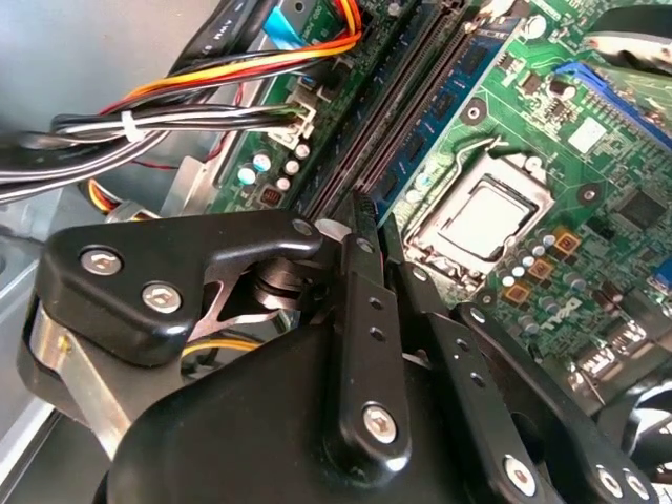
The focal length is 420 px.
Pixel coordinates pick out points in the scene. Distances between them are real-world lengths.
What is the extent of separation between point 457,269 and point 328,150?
0.094m

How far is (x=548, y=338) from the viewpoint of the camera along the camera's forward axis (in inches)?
9.91

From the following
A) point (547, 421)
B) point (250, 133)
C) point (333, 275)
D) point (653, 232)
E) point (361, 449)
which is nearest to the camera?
point (361, 449)

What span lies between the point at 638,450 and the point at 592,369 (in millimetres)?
65

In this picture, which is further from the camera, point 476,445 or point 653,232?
point 653,232

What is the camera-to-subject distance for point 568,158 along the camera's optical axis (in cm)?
19.3

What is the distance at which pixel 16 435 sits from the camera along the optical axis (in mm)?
107

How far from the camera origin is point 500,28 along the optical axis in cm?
13.8

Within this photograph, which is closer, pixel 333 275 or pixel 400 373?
pixel 400 373

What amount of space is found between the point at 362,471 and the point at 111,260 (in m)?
0.055

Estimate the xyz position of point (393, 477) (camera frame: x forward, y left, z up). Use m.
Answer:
(0.063, -0.009, -0.035)

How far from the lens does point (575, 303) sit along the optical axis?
0.780ft

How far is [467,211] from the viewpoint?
0.200 metres

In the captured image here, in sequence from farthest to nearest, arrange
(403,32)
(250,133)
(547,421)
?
(250,133) > (403,32) > (547,421)

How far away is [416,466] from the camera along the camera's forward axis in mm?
69

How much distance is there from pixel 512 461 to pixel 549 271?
0.172m

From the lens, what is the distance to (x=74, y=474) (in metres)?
0.195

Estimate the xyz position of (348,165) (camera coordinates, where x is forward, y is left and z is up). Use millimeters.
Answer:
(184, -6, 37)

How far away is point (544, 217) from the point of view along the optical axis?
209 mm

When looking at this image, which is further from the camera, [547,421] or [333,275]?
[333,275]

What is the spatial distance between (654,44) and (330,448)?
136mm

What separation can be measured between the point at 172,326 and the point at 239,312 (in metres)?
0.039

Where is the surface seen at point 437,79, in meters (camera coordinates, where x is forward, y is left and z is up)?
(0.168, -0.042, 0.069)
